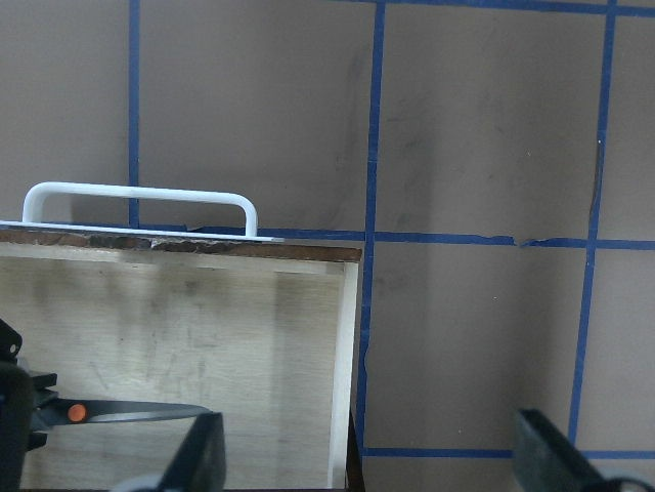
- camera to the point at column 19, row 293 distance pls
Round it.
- Approximately 38 centimeters.
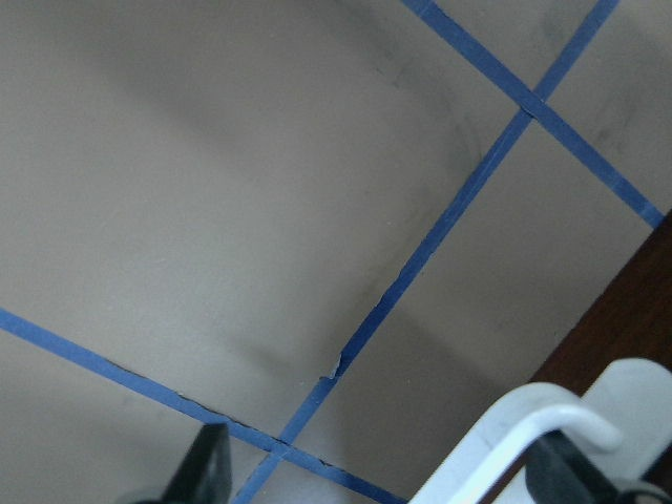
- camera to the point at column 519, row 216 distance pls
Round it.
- Approximately 28 centimeters.
